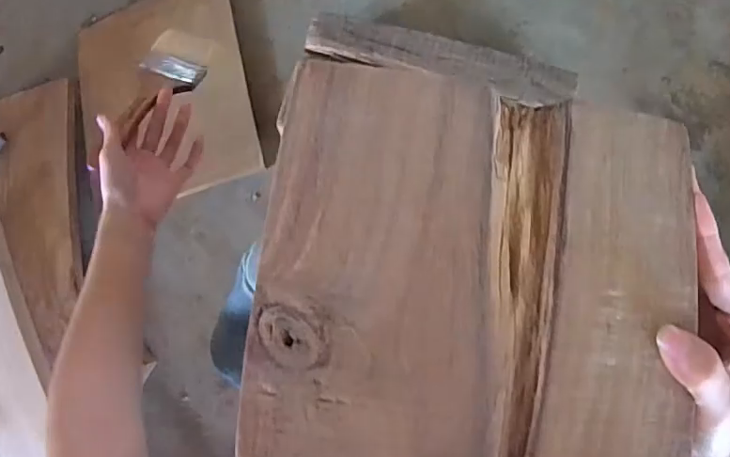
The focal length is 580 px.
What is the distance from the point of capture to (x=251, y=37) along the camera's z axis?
0.76m

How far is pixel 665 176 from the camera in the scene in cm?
24.7

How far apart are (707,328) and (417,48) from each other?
1.623ft

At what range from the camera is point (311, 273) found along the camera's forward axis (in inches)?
9.22

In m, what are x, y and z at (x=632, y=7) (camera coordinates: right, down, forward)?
(0.390, -0.346, 0.763)

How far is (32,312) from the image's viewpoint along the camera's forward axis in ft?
2.12

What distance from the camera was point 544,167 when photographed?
254mm

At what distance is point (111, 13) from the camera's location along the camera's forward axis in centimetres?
76.4

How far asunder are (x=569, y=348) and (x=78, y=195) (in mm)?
661

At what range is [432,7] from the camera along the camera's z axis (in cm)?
76.5

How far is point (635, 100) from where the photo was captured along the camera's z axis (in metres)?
0.74

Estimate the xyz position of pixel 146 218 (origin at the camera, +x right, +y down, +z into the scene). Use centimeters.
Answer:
(-18.6, -1.1, 46.7)

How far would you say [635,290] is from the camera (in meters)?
0.23

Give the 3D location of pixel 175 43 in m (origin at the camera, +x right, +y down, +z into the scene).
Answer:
(-0.201, -0.195, 0.562)
